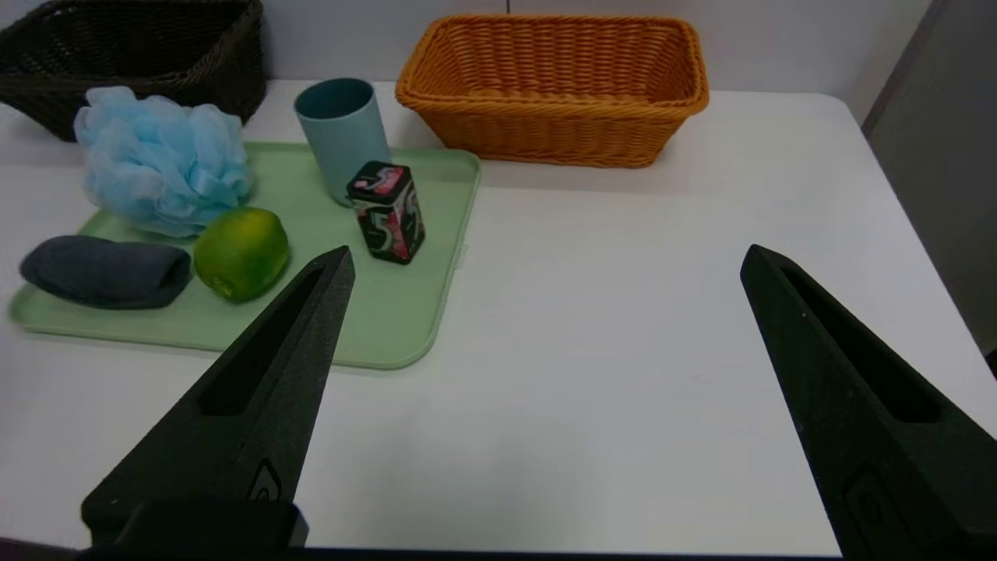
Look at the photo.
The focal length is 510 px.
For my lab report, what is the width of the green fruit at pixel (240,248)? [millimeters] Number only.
77
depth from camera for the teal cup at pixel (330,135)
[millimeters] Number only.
422
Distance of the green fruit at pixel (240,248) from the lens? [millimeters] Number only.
392
